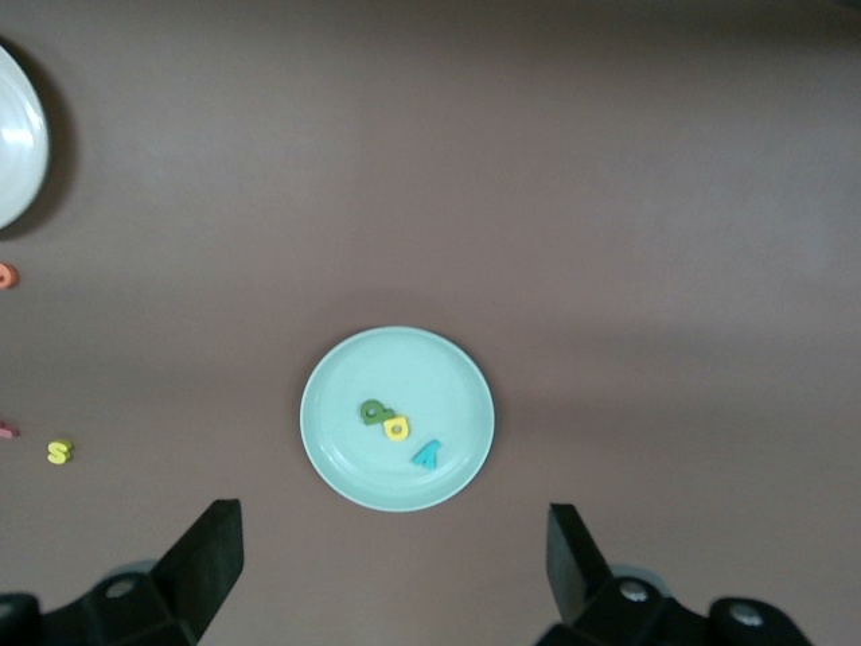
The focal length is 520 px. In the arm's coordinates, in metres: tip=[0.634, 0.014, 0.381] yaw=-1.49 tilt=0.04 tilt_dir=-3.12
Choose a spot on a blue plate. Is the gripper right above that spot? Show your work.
Blue plate: pixel (405, 369)
Where the gripper would land: (420, 330)
Error right in the picture ≈ -0.017 m
Error up in the picture ≈ -0.045 m
Picture right, in the arm's axes = (cos(yaw), sin(yaw)) = (cos(-1.49), sin(-1.49)) = (0.081, -0.997)
Picture up, in the arm's axes = (-sin(yaw), cos(yaw)) = (0.997, 0.081)
Move = error right × picture right + error up × picture up = -0.017 × (0.081, -0.997) + (-0.045) × (0.997, 0.081) = (-0.046, 0.013) m
Target = tip + move = (0.634, 0.014) + (-0.046, 0.013) = (0.588, 0.027) m
Distance to move = √((-0.046)² + 0.013²) = 0.048 m
Lined up (within 0.02 m)? 0.048 ≥ 0.02, so no
